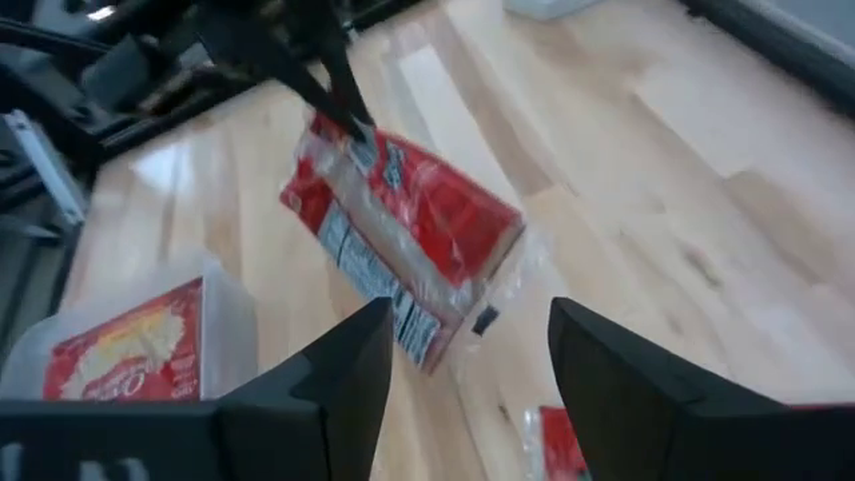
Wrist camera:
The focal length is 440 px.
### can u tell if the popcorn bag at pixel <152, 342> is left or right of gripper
left

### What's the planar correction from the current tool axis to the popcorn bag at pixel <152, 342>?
left 223 mm / down 131 mm

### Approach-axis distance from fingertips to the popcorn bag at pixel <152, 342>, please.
approx. 184 mm

